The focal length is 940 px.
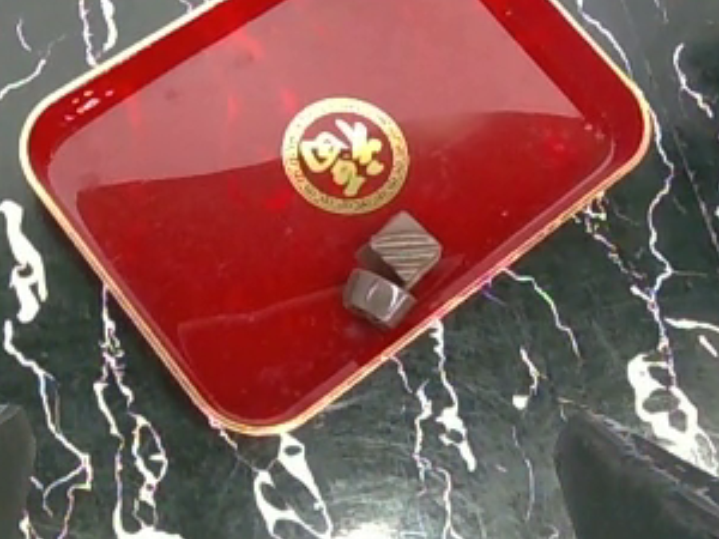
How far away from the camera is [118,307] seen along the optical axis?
372 mm

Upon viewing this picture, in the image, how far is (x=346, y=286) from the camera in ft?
1.27

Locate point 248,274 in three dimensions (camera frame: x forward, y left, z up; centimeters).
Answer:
(38.4, 4.6, -0.2)

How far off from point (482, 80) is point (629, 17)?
0.285 feet

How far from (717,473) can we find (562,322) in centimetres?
9.0

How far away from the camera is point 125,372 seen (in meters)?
0.36

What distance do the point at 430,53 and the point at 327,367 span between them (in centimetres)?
15.7

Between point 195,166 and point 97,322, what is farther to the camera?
point 195,166

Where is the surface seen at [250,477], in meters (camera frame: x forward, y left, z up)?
(0.359, 0.043, -0.081)

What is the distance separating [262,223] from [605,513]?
0.28 meters

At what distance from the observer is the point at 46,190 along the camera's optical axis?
366 mm

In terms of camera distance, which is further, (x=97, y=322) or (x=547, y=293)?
(x=547, y=293)

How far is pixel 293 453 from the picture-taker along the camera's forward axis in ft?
1.20

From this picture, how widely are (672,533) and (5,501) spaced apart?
0.305ft

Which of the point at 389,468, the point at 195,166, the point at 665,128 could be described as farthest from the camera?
the point at 665,128

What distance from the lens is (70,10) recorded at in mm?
413

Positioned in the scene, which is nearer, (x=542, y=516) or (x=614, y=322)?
(x=542, y=516)

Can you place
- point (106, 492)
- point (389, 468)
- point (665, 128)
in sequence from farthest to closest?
1. point (665, 128)
2. point (389, 468)
3. point (106, 492)

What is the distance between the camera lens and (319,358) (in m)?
0.38

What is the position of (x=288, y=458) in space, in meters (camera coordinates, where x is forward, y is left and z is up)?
(0.365, 0.028, -0.075)

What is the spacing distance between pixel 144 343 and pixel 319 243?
84mm

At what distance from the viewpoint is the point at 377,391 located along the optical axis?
1.246ft

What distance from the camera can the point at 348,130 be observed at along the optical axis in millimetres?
414
